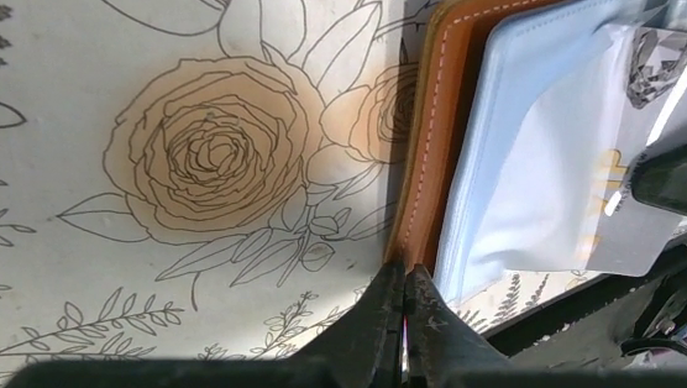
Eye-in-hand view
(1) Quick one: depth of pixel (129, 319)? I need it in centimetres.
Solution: 11.7 centimetres.
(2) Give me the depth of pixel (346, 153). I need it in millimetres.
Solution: 118 millimetres.
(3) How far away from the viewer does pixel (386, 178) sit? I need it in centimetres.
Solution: 12.9 centimetres.
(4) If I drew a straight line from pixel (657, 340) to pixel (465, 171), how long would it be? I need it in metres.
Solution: 0.295 metres.
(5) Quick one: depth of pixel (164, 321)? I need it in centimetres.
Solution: 12.2 centimetres.
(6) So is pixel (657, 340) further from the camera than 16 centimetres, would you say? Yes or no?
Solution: Yes.
